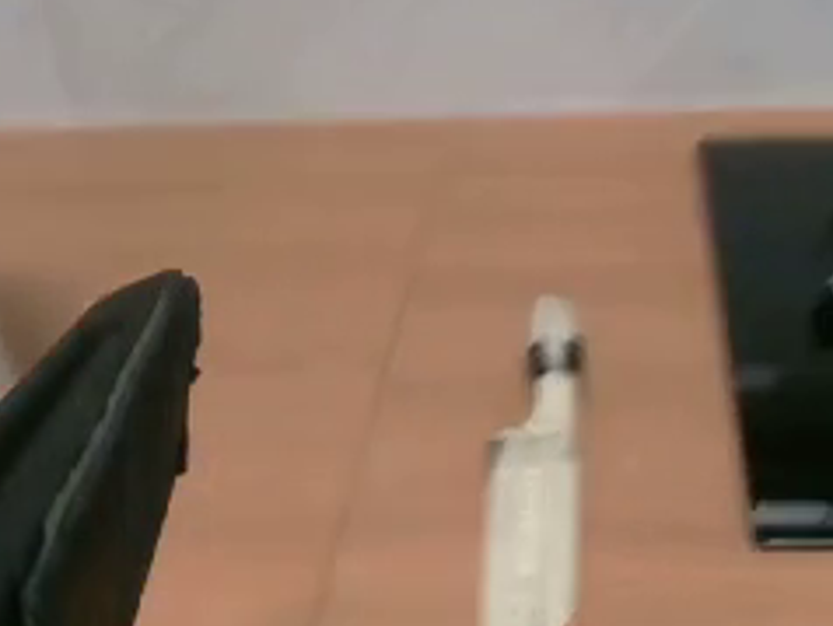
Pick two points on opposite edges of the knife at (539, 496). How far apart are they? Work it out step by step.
Actual size ≈ 4.5 cm
Edges: (487, 494), (578, 498)
Size in the image = sqrt((578 - 487)^2 + (498 - 494)^2) = 91 px
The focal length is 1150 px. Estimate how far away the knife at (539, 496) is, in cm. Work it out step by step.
Depth = focal length * actual size / size in the image = 1150 * 4.5 / 91 = 56.9 cm
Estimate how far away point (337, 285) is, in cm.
73.6
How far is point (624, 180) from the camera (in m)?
0.844
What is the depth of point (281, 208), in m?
0.823
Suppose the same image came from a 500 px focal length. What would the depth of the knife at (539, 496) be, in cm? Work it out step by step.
Depth = focal length * actual size / size in the image = 500 * 4.5 / 91 = 24.7 cm
